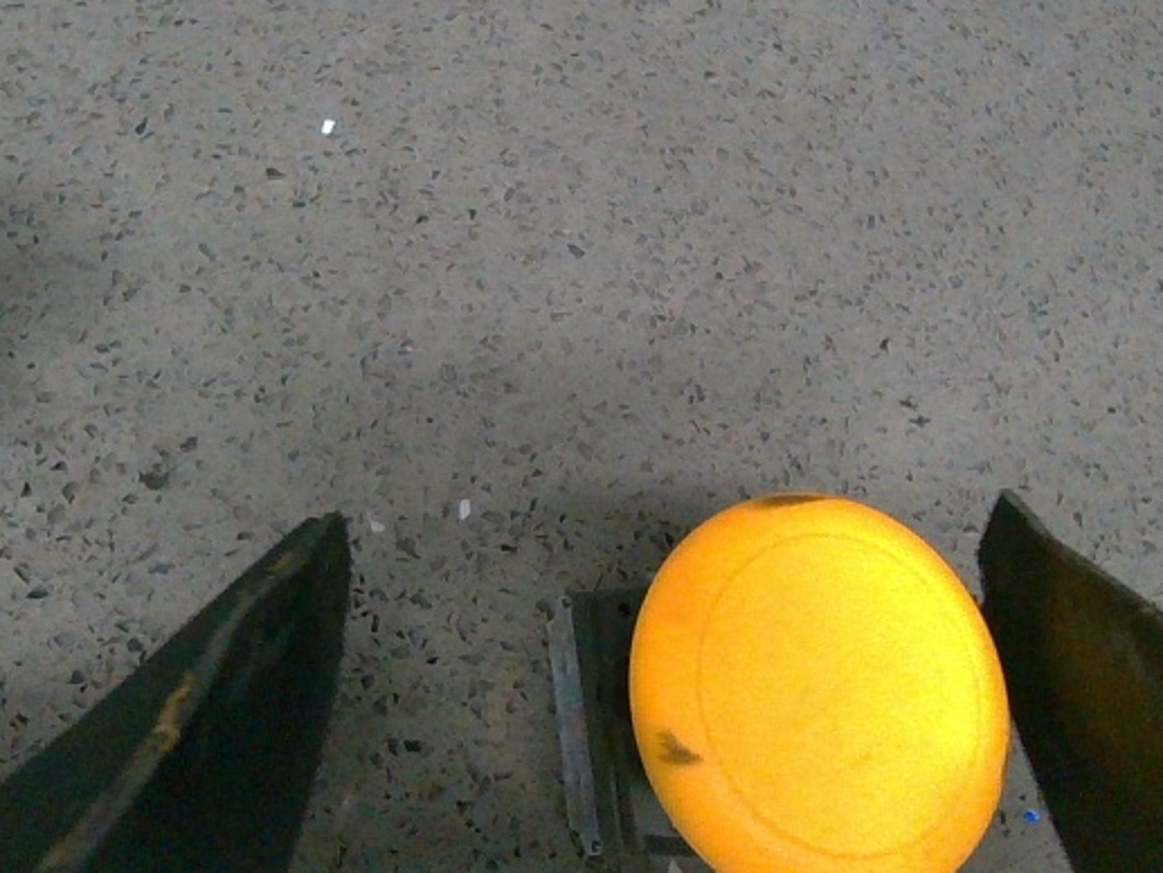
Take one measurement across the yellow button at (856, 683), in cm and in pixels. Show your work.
Physical size ≈ 3.7 cm
Endpoints: (628, 683), (1004, 683)
Size in pixels = 1004 − 628 = 376 px
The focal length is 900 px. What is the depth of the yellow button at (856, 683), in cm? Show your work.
Depth = focal length × physical size ÷ size in pixels = 900 × 3.7 ÷ 376 = 8.9 cm
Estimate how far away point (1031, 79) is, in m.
0.246
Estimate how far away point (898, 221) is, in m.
0.212
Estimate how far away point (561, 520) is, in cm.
16.3
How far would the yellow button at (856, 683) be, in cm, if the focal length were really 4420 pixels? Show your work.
Depth = focal length × physical size ÷ size in pixels = 4420 × 3.7 ÷ 376 = 43.5 cm
